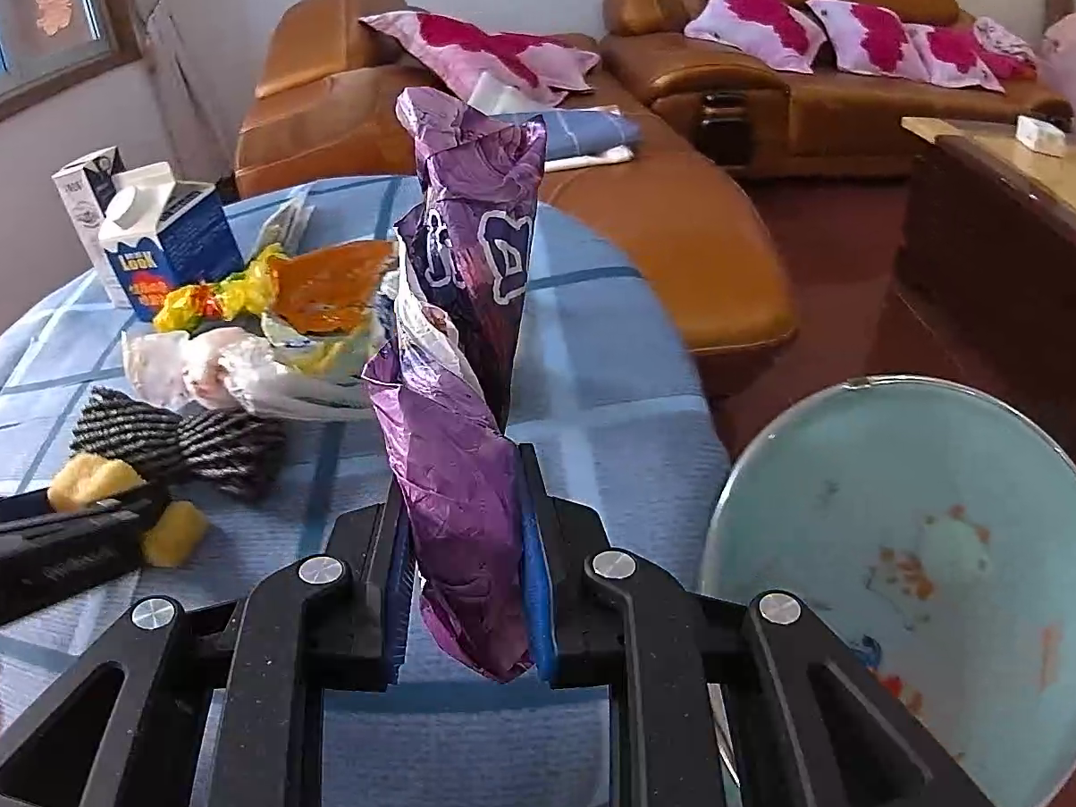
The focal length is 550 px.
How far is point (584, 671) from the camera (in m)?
0.065
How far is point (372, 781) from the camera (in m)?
0.113
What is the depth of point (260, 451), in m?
0.219
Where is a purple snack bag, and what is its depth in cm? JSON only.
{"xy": [437, 383], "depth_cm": 12.1}
